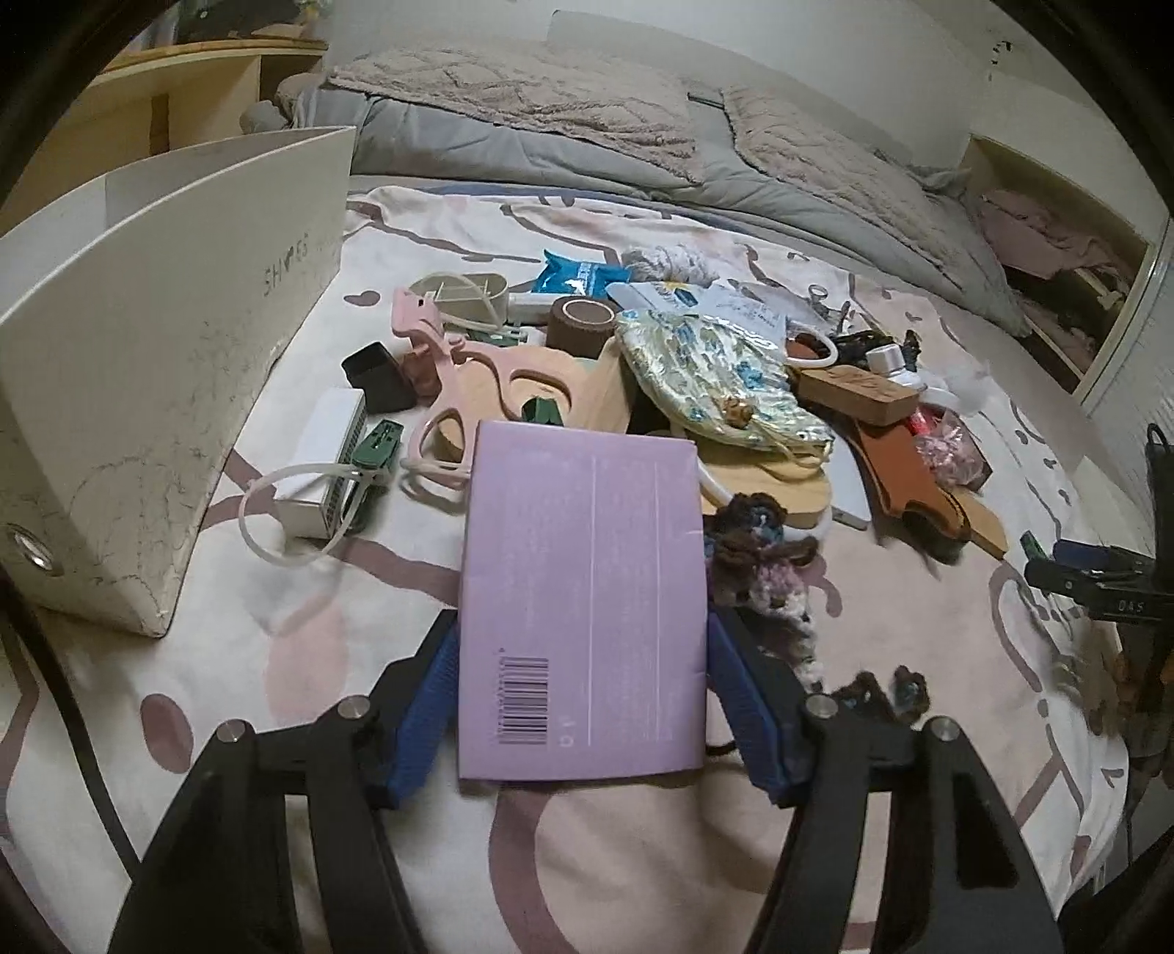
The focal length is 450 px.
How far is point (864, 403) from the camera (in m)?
0.213
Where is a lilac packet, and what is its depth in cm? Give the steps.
Location: (585, 558)
Opposite edges: (460, 600), (705, 603)
Size in pixels = √((705 − 460)² + (603 − 600)²) = 245 px
Real size ≈ 6.4 cm
Depth = focal length × real size / size in pixels = 450 × 6.4 / 245 = 11.8 cm
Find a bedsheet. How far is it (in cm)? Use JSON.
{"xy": [666, 862], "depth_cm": 9.1}
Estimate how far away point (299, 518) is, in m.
0.129
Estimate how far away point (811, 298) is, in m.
0.380
